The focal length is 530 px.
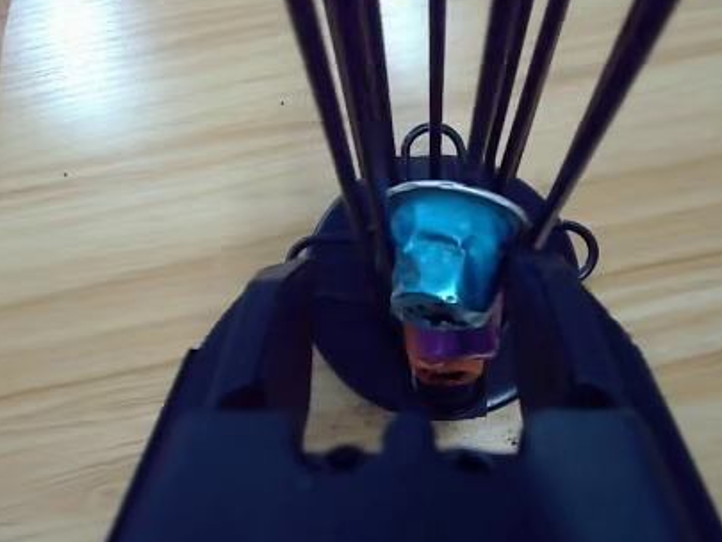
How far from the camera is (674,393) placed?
0.190 metres

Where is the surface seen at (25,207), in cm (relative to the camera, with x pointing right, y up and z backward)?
(-14.6, 2.7, -24.5)

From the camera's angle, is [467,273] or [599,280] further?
[599,280]

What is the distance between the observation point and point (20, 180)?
250 millimetres

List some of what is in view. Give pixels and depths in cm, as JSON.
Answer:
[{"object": "blue coffee capsule", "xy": [450, 262], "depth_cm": 9.9}]

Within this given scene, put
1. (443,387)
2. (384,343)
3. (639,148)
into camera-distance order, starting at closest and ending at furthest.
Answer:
(443,387), (384,343), (639,148)

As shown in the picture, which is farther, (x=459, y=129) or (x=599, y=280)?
(x=459, y=129)

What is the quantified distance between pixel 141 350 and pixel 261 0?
0.586 feet

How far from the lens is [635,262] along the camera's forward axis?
209 millimetres

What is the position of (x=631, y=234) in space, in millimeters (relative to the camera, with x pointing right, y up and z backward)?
(113, 15, -213)

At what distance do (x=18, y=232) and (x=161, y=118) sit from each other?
0.078m

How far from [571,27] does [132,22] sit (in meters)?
0.214

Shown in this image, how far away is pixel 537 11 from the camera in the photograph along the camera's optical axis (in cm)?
25.5

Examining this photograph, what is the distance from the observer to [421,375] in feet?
0.560

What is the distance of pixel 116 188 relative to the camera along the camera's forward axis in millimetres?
244

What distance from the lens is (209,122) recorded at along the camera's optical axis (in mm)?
251

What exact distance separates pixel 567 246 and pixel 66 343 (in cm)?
20.4

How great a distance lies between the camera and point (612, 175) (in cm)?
22.3
